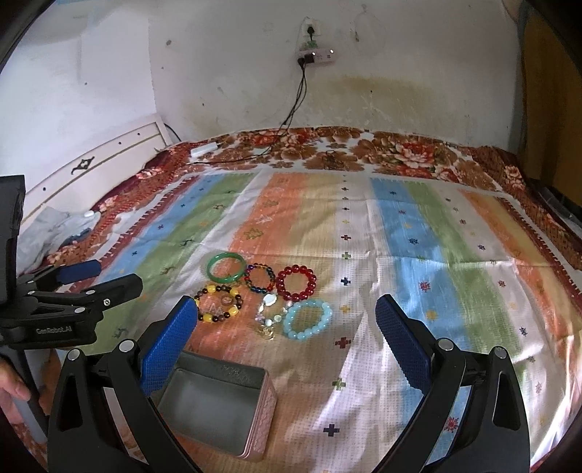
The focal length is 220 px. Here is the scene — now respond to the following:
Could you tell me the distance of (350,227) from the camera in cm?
46.3

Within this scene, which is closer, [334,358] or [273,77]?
[334,358]

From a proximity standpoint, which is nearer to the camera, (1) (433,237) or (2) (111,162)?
(1) (433,237)

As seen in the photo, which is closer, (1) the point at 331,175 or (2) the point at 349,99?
(1) the point at 331,175

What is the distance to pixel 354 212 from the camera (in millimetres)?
512

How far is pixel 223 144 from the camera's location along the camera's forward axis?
40.67 inches

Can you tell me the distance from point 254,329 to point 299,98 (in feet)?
3.31

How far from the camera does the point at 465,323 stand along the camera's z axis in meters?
0.24

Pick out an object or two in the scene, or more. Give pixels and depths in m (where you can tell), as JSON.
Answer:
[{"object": "small ring", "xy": [227, 300]}, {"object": "striped cloth", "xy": [418, 254], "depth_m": 0.373}, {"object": "red bead bracelet", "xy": [311, 282]}, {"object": "multicolour bead bracelet", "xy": [269, 271]}, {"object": "pearly charm bracelet", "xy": [270, 300]}, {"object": "wall power strip", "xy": [316, 56], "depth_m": 0.740}]

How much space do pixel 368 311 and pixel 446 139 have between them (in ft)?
3.40

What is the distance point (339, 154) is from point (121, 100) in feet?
3.90

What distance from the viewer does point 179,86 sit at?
948 mm

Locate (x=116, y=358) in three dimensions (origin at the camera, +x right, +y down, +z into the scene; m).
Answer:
(-0.062, 0.043, 0.053)

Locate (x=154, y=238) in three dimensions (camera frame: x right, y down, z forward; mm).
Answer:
(-340, 0, 486)

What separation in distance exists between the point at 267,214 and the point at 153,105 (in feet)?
3.98

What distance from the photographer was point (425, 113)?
793mm

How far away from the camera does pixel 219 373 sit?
0.21 meters

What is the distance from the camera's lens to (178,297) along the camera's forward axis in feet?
1.09
